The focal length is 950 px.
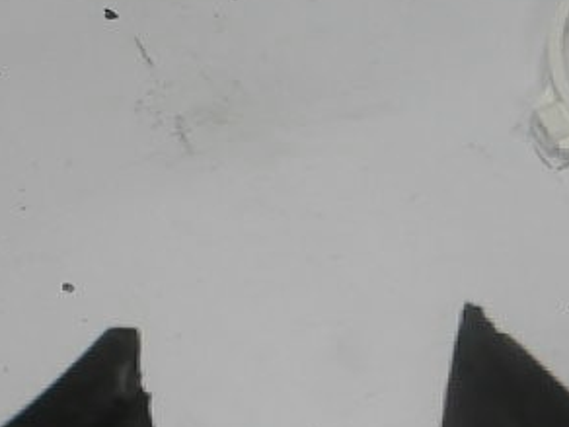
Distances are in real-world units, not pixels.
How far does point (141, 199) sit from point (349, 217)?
0.296 feet

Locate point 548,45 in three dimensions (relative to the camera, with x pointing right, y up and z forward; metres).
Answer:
(0.113, 0.072, 0.403)

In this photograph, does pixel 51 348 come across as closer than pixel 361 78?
Yes

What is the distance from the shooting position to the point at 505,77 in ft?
1.381

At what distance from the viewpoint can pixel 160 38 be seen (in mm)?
451

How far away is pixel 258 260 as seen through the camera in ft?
1.290

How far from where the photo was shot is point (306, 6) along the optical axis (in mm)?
451

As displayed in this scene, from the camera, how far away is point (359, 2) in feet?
1.471

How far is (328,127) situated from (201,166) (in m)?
0.058

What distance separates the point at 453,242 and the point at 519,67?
3.64 inches

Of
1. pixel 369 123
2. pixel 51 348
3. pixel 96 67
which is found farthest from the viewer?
pixel 96 67

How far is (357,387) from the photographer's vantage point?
364 millimetres

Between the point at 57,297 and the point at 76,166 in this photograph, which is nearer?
the point at 57,297

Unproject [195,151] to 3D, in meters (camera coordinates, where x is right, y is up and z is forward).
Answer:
(-0.039, 0.028, 0.420)

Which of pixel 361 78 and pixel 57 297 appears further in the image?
pixel 361 78

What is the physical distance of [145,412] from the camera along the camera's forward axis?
0.115m

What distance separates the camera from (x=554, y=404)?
97 millimetres

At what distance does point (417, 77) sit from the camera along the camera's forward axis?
426mm

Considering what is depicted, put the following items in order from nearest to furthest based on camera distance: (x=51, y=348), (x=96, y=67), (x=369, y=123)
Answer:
1. (x=51, y=348)
2. (x=369, y=123)
3. (x=96, y=67)

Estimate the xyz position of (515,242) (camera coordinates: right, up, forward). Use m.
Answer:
(0.093, -0.012, 0.384)

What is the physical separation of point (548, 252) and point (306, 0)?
0.548 feet

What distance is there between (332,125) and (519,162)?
0.269ft

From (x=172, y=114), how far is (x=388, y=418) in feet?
0.549
